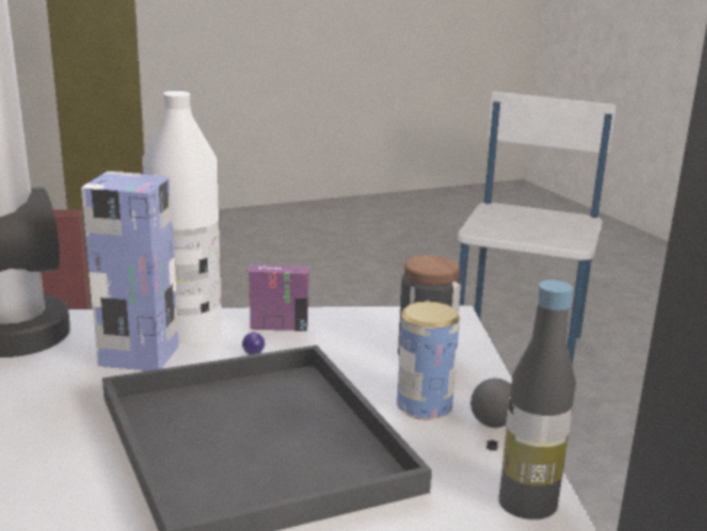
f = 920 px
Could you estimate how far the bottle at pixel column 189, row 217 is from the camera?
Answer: 115.9 centimetres
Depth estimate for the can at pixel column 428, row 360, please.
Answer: 101.2 centimetres
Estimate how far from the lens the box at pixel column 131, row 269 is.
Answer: 109.6 centimetres
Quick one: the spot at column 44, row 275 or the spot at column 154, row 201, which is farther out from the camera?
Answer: the spot at column 44, row 275
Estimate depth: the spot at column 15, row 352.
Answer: 116.0 centimetres
